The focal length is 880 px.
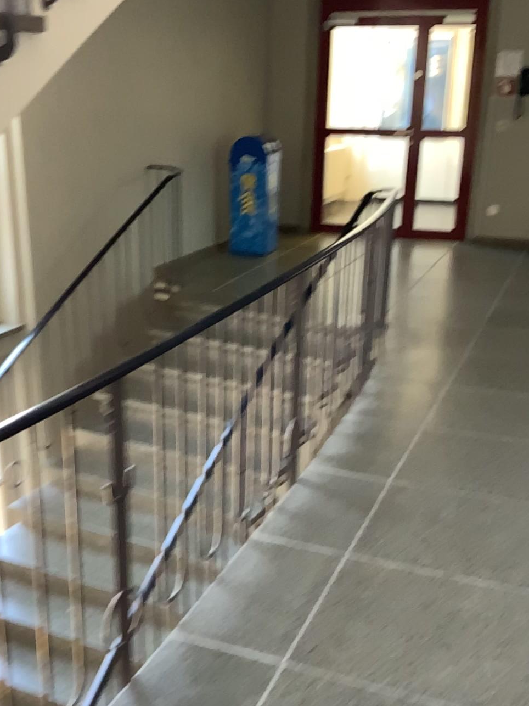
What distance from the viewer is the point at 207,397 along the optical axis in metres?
2.82

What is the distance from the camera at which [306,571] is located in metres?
3.03

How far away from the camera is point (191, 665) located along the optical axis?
2.52 meters

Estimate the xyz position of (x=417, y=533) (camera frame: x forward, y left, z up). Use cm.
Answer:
(332, -58, -68)

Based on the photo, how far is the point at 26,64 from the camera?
289 cm

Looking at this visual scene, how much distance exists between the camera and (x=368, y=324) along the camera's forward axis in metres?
4.99

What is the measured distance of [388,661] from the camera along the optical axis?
2.55 metres

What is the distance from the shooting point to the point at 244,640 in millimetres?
2619

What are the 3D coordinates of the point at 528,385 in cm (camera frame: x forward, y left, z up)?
(498, -148, -19)

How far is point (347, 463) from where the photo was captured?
3.98 metres

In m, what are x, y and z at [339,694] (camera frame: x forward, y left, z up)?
(2.40, -0.21, -0.94)

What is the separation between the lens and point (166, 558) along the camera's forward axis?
255 cm
